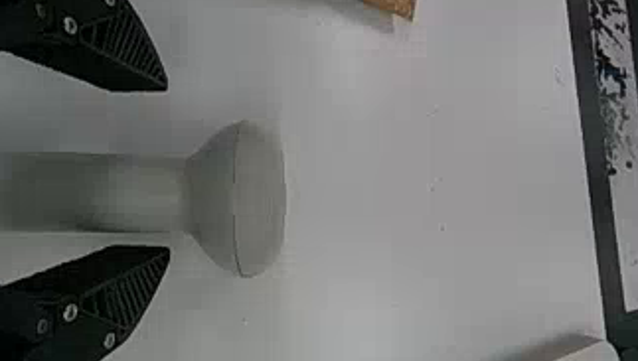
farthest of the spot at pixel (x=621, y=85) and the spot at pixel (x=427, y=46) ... the spot at pixel (x=621, y=85)
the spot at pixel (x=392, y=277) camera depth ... 29.2cm
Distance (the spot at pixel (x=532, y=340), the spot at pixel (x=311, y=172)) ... 25.0cm
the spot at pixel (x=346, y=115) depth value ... 28.5cm
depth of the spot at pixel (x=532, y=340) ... 36.5cm
